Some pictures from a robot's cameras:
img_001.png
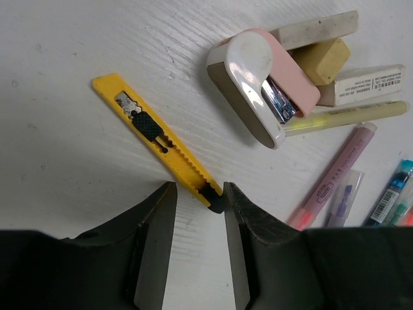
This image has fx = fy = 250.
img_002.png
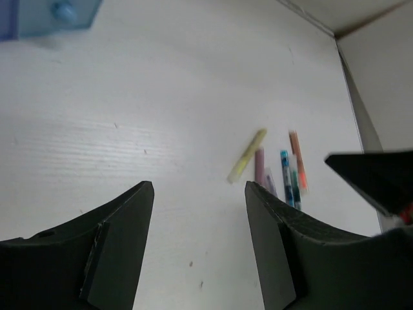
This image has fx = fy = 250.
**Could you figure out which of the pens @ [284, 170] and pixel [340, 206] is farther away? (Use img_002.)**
Pixel [340, 206]

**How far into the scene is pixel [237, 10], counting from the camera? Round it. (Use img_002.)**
45 cm

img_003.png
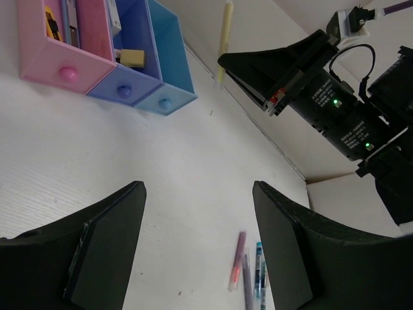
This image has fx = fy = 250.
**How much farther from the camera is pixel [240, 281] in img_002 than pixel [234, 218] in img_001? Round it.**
23 cm

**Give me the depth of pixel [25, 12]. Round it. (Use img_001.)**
11 cm

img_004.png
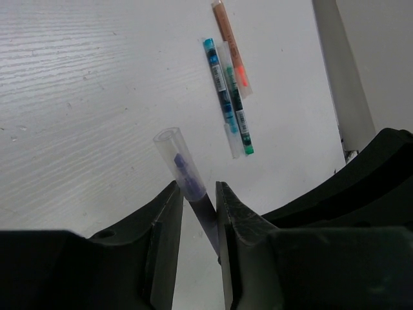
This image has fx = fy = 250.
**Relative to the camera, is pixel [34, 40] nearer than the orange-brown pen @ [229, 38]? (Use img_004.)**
Yep

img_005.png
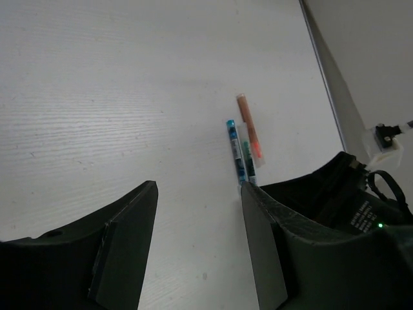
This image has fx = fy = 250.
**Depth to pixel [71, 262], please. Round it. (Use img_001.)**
4 cm

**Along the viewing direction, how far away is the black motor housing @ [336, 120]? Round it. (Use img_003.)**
28 cm

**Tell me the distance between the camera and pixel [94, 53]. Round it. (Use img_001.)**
12 cm

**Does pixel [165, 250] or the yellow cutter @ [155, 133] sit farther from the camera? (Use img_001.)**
The yellow cutter @ [155, 133]

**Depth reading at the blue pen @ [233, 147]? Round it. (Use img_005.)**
38 cm

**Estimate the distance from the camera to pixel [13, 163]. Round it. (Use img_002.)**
21 cm

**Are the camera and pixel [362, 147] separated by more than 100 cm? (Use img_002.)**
Nope

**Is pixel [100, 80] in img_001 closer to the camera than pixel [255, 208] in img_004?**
Yep

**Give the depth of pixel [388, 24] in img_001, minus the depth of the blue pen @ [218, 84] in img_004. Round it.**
-12 cm

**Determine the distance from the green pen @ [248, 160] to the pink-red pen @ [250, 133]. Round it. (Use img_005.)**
5 cm

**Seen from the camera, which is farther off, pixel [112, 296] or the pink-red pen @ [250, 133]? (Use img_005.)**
The pink-red pen @ [250, 133]

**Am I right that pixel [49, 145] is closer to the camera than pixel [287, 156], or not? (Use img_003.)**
Yep

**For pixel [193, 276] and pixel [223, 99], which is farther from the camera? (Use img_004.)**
Pixel [223, 99]

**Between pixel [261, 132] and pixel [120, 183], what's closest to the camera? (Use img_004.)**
Pixel [120, 183]

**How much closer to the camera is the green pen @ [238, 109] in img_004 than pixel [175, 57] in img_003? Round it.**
12 cm

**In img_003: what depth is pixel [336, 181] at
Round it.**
96 cm

